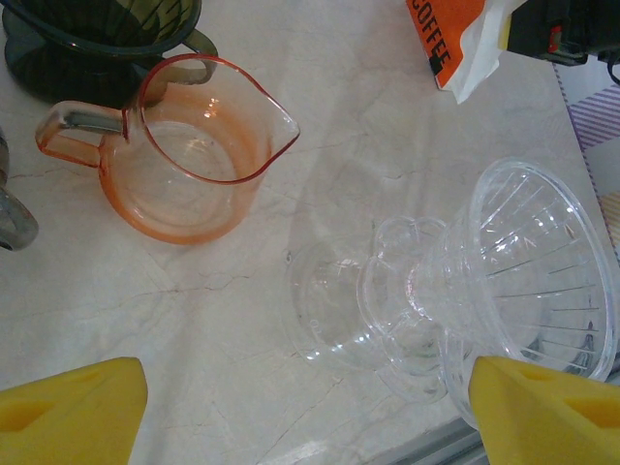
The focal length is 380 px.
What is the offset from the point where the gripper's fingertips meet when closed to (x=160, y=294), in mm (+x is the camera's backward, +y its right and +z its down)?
(-151, -93, 3)

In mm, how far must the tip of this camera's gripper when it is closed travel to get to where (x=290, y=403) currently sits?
196

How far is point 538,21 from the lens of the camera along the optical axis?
1.115ft

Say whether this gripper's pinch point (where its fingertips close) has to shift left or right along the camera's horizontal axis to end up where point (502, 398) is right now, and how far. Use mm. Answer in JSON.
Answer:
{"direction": "right", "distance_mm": 41}

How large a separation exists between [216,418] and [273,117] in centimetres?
19.3

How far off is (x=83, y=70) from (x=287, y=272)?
196 millimetres

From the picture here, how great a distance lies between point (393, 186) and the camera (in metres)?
0.378

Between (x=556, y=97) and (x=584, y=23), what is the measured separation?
381 millimetres

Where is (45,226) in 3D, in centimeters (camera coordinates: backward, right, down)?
(-22.0, -15.2, -0.4)

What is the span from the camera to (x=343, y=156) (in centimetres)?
35.4

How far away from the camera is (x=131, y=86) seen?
0.262 metres

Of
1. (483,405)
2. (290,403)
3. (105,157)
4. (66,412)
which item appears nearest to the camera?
(66,412)

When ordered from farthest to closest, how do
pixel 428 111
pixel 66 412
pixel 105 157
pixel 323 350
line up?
pixel 428 111 > pixel 323 350 > pixel 105 157 > pixel 66 412

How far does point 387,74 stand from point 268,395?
1.143 ft

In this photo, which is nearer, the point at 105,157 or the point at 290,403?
the point at 105,157

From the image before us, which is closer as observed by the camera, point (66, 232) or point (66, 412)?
point (66, 412)

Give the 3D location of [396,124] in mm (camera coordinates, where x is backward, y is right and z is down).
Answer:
(-405, 99, -117)

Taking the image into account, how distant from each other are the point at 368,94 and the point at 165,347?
0.308m

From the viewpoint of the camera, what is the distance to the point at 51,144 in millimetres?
191

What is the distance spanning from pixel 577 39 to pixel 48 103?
0.407 metres

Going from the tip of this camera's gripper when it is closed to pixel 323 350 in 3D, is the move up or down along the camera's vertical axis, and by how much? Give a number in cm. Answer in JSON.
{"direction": "down", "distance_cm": 5.4}

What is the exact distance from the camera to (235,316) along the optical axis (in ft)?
0.869

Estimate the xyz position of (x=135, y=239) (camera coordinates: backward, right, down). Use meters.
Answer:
(-0.244, -0.109, 0.004)

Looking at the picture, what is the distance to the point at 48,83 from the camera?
0.777 feet

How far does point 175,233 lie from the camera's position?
256 mm

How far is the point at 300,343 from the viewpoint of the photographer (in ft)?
0.935

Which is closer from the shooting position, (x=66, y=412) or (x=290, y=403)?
(x=66, y=412)
